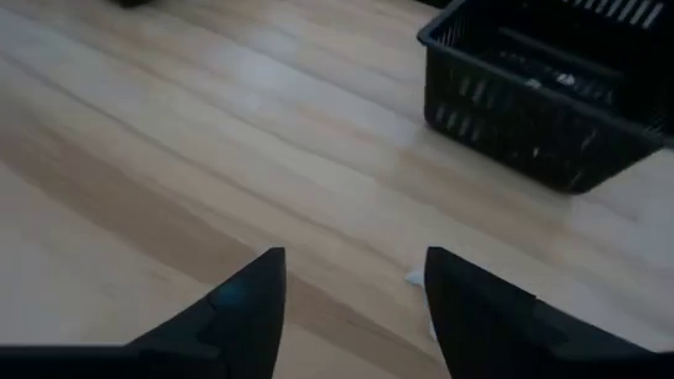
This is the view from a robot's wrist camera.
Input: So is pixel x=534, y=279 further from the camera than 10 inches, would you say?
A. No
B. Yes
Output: A
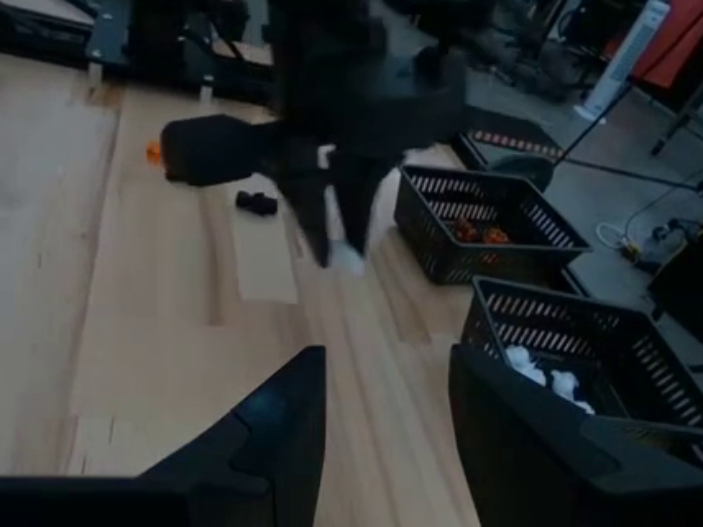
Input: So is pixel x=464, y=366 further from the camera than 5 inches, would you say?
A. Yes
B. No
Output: B
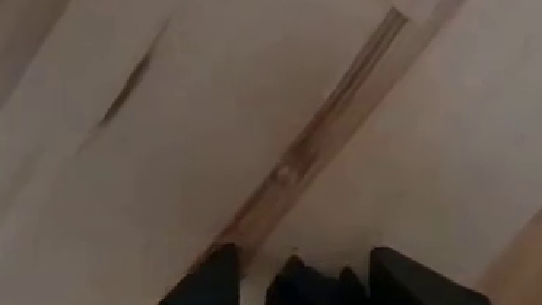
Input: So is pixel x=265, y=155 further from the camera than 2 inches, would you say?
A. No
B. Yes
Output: B
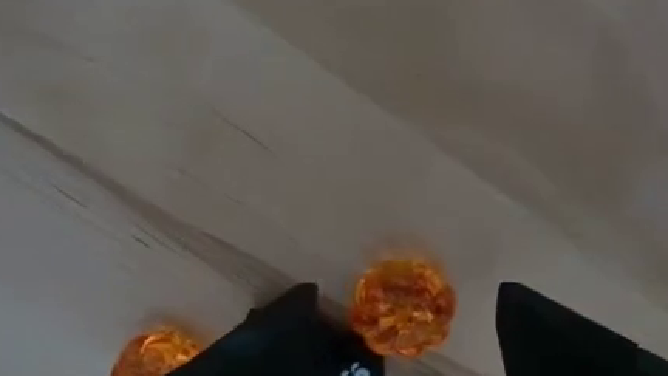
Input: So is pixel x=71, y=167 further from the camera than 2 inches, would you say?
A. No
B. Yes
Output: B
